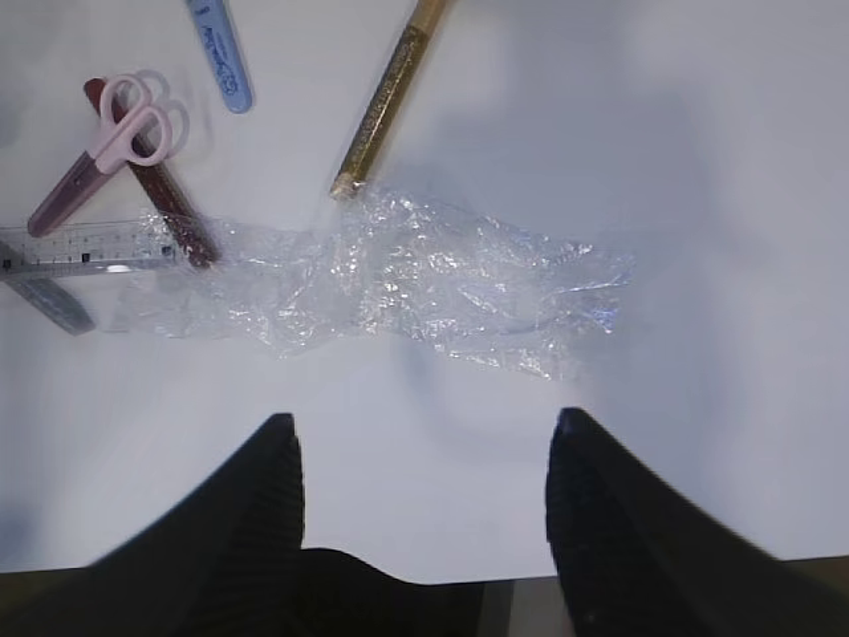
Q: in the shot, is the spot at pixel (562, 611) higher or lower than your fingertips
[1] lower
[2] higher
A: [1]
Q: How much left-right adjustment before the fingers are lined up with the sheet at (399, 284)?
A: left: 0.8cm
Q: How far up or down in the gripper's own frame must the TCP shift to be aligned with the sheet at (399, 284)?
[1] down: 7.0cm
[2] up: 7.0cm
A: [1]
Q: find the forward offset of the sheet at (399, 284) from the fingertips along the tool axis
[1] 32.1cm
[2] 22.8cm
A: [2]
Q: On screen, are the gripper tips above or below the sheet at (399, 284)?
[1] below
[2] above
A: [1]
